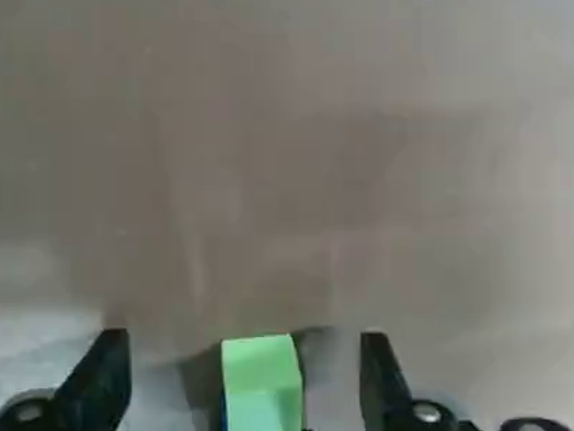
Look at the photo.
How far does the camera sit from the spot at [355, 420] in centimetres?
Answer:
17.9
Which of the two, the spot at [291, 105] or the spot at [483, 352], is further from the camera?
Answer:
spot at [483, 352]
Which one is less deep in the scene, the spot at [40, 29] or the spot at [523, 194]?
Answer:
spot at [40, 29]
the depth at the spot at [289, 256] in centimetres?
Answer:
14.7
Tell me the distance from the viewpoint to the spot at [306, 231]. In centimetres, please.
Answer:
14.5
